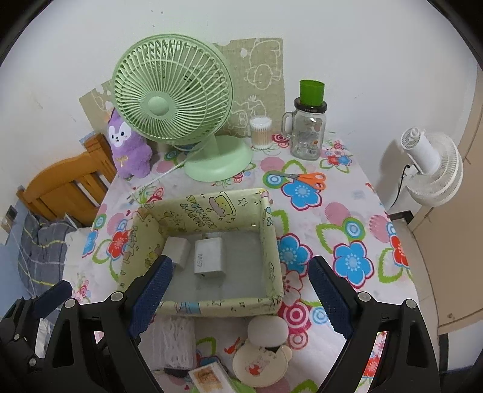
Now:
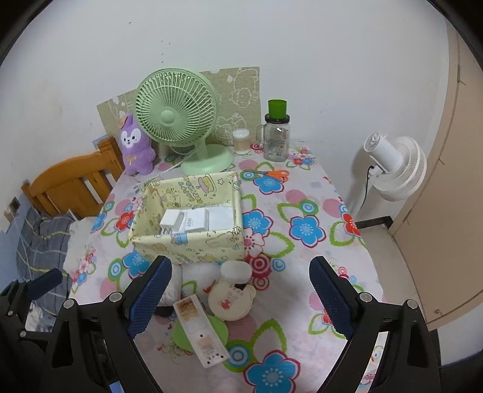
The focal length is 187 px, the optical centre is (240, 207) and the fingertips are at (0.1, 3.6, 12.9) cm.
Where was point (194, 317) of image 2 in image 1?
[217, 389]
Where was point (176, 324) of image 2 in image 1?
[194, 389]
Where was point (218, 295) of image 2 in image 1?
[245, 359]
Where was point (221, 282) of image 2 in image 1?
[248, 343]
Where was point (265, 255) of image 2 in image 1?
[303, 303]
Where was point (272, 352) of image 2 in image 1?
out of view
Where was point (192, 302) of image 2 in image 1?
[213, 372]
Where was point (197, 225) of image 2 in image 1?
[211, 267]
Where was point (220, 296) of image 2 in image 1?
[248, 361]
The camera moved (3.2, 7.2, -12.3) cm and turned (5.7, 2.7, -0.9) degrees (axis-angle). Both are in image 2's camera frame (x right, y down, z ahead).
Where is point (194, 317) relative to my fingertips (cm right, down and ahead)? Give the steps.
In image 1: (217, 389)
Lens distortion: too large to triangulate
Depth: about 24.6 cm
Right of the camera: about -7.0 cm
Down from the camera: about 17.1 cm
From the fingertips = (right, down, depth) - fingertips = (-7.0, 17.1, 24.6) - (0.1, 3.6, 12.9) = (-7.1, 13.5, 11.7) cm
Between the fingers? no
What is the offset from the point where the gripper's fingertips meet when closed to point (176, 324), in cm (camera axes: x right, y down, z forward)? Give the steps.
In image 1: (194, 389)
Lens distortion: too large to triangulate
Depth: about 25.5 cm
Right of the camera: about -10.8 cm
Down from the camera: about 19.8 cm
From the fingertips = (right, down, depth) - fingertips = (-10.8, 19.8, 25.5) - (0.1, 3.6, 12.9) = (-10.9, 16.2, 12.6) cm
Between the fingers? no
